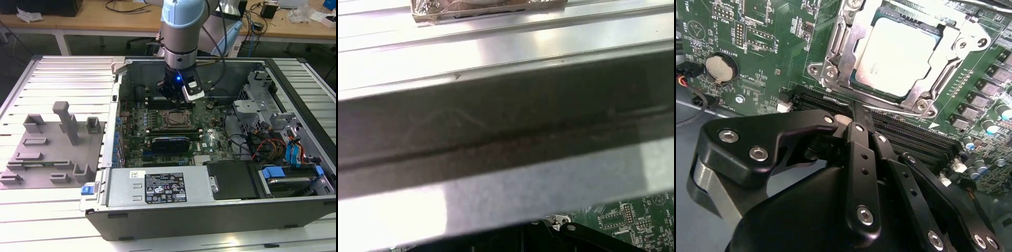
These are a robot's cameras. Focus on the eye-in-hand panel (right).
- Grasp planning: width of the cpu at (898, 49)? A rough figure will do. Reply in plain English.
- Looks like 2 inches.
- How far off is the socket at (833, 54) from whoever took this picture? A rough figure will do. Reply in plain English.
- Close to 5 inches.
